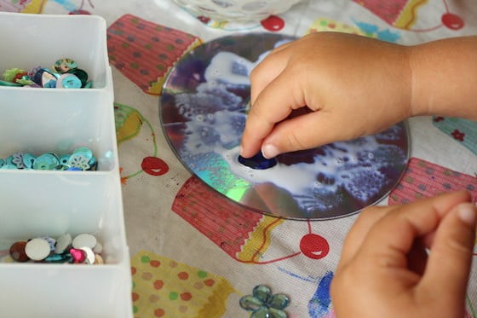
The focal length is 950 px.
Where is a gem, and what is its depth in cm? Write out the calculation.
Pixel: (258, 162)
Endpoints: (238, 160), (276, 163)
Span in pixels = √((276 - 238)² + (163 - 160)²) = 38 px
Real span ≈ 1.8 cm
Distance from the camera = focal length · real span / span in pixels = 950 · 1.8 / 38 = 45.0 cm
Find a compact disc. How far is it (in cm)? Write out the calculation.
Pixel: (294, 175)
Endpoints: (164, 83), (381, 199)
Span in pixels = √((381 - 164)² + (199 - 83)²) = 246 px
Real span ≈ 11.7 cm
Distance from the camera = focal length · real span / span in pixels = 950 · 11.7 / 246 = 45.2 cm
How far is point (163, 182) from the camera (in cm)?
43.4
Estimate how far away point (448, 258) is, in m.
0.339
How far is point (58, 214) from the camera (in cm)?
40.0
